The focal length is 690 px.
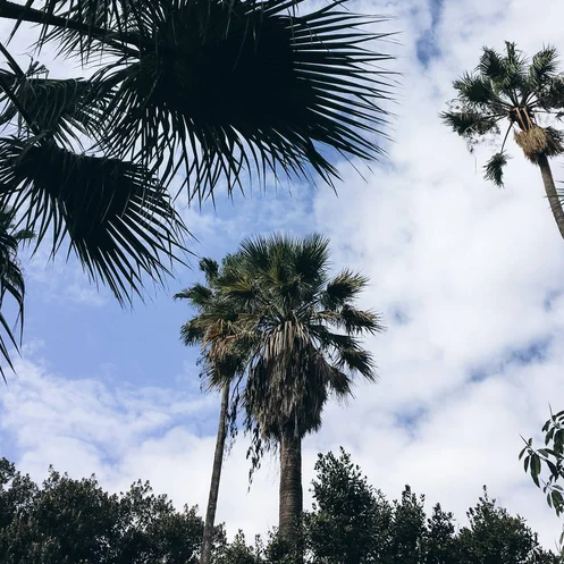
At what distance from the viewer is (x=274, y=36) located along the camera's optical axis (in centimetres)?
378

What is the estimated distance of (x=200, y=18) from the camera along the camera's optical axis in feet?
11.9

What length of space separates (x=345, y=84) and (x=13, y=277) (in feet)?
8.53

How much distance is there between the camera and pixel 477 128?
15168 millimetres

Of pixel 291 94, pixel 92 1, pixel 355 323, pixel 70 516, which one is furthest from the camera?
pixel 70 516

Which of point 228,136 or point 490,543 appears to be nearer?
point 228,136

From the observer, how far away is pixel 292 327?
13.5 metres

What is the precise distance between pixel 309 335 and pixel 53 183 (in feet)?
31.3

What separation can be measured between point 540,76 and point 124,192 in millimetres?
12211

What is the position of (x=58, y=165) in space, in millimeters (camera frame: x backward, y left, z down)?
(-4614, 1477, -773)

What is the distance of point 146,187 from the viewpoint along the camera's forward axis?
450 centimetres

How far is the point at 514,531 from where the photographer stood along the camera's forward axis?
38.2ft

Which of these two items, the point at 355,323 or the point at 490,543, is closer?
the point at 490,543

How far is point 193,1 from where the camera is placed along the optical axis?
11.9 feet

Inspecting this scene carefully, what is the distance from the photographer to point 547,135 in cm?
1400

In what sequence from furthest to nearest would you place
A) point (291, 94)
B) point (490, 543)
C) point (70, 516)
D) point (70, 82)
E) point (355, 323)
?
point (70, 516) → point (355, 323) → point (490, 543) → point (70, 82) → point (291, 94)

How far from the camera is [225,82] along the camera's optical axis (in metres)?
3.91

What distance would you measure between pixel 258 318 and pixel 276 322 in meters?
0.38

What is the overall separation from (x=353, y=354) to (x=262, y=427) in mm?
2433

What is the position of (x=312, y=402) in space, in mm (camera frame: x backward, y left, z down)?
(-12919, -573, 2243)

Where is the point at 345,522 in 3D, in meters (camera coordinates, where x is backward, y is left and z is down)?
(-11.84, -1.09, 4.12)

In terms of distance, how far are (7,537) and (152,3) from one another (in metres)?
18.5

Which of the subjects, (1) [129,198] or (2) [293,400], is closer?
(1) [129,198]
